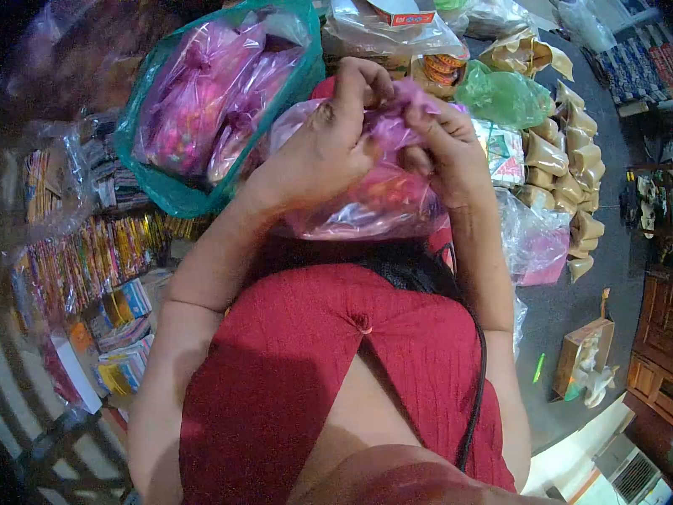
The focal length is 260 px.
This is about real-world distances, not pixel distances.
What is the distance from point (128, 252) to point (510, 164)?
3.547ft

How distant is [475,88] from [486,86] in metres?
0.042

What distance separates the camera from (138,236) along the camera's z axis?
1.626 feet

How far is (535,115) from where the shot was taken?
582 mm

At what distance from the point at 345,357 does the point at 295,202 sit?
0.114m

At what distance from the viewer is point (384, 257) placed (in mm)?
339

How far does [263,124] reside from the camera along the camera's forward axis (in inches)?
10.19

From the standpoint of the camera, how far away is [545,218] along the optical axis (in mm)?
653

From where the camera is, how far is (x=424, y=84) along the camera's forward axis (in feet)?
2.108

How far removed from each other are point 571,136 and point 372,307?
1.009m

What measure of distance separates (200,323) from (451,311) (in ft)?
0.787

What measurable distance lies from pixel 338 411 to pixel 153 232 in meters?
0.658

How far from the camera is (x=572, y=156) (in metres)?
0.566

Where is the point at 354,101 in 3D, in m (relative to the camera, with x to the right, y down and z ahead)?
(0.011, -0.100, 0.151)

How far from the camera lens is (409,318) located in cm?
20.4

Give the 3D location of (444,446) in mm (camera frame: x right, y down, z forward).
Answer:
(71, 131, 127)

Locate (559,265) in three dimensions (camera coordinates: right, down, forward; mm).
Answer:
(867, 45, 734)

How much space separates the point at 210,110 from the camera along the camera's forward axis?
246mm
